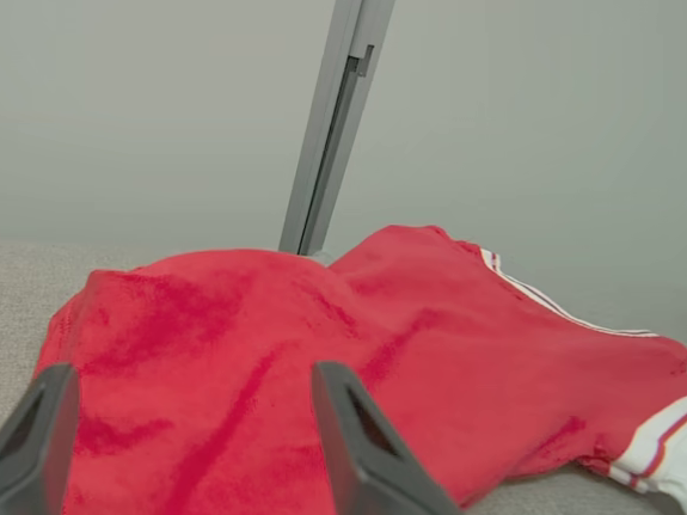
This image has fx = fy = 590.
Estimate the true distance between the point at [537, 73] and the T-shirt at [425, 360]. (in inches) A rough figure will do.
=> approx. 23in
Figure out whether the point at [251, 507] or the T-shirt at [425, 360] is nearer the camera.
=> the point at [251, 507]
Is the distance from the camera to the point at [31, 471] smaller than the distance from the camera to the point at [331, 224]?
=> yes
The point at [537, 73] and the point at [570, 300]: which of them is farther from the lens?
=> the point at [537, 73]
Give me the depth of the point at [402, 485]. (in inches) A rough figure will do.
=> approx. 3in
